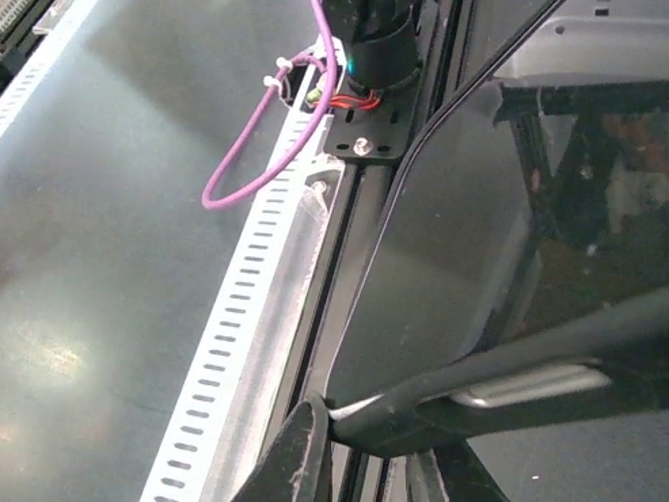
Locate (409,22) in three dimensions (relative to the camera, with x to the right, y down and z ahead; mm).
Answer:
(59, -180, 413)

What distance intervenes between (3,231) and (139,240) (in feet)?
0.52

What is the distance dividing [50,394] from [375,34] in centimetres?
36.6

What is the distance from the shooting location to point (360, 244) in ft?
1.32

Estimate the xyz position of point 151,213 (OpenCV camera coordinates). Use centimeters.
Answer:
(-16.1, -3.3, 47.5)

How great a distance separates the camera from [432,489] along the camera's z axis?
0.230ft

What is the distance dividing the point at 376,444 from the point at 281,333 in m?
0.31

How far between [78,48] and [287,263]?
448 millimetres

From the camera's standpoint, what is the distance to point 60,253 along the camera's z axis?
478mm

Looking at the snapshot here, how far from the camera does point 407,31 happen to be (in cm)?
41.7

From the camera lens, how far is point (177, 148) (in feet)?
1.67

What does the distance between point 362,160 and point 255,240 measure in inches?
4.30

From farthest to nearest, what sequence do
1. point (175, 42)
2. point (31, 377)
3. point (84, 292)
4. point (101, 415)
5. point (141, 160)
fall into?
point (175, 42)
point (141, 160)
point (84, 292)
point (31, 377)
point (101, 415)

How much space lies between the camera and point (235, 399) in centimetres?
36.4

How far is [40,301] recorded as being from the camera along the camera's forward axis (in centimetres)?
45.4

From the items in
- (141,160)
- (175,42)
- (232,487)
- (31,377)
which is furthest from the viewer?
(175,42)

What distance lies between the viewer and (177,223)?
461 mm

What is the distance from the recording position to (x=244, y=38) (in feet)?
1.89

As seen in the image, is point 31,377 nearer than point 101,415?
No

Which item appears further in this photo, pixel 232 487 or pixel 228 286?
pixel 228 286

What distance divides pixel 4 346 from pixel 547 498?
418 millimetres

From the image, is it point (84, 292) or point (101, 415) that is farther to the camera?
point (84, 292)

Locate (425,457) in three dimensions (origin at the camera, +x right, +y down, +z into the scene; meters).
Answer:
(0.013, 0.030, 0.076)
